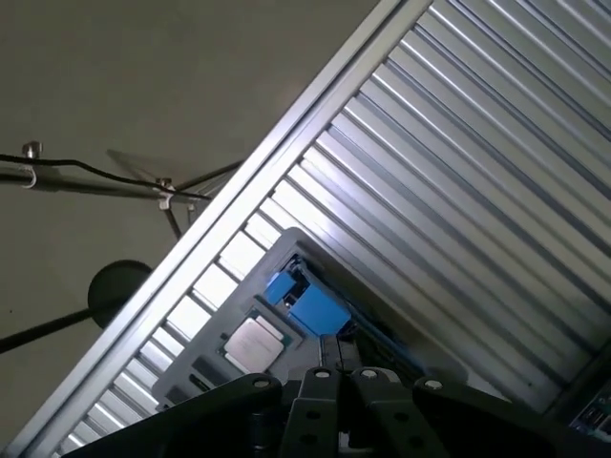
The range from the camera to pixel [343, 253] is 0.347 m.
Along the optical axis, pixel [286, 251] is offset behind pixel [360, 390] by 0.226 m.
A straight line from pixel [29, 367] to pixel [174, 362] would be 1.146 m long.
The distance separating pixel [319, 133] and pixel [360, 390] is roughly 0.275 m.
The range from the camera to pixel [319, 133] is 0.348 m.
